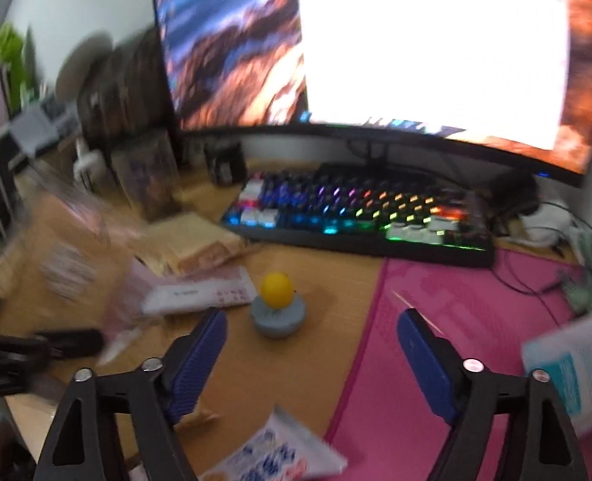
3D distance between pixel (485, 175) and pixel (275, 37):
36.8 cm
pixel (275, 37) range from camera:
21.8 cm
estimated depth of pixel (485, 175):
34.1 cm
depth at pixel (326, 293):
23.6 cm
pixel (230, 341) vs pixel (236, 427) farther:
Pixel (230, 341)
